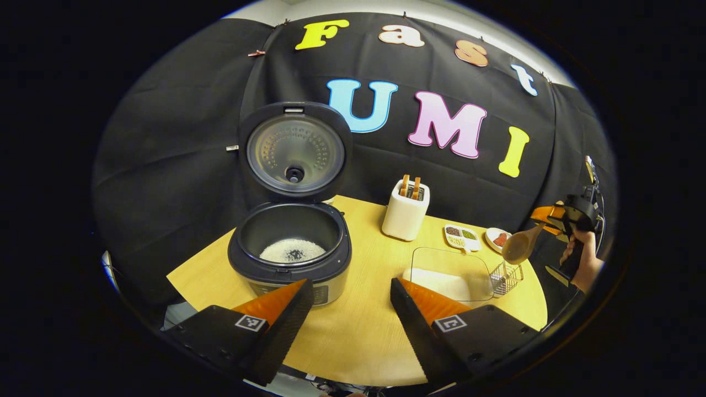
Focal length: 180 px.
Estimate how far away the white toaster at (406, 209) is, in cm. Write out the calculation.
Actual size ≈ 11.9 cm
Edge pixels: (387, 204), (424, 215)
Size in the image = sqrt((424 - 387)^2 + (215 - 204)^2) = 39 px
Depth = focal length * actual size / size in the image = 180 * 11.9 / 39 = 54.9 cm
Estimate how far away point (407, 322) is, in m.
0.087
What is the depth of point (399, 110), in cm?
64.7
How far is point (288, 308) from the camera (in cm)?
9.0
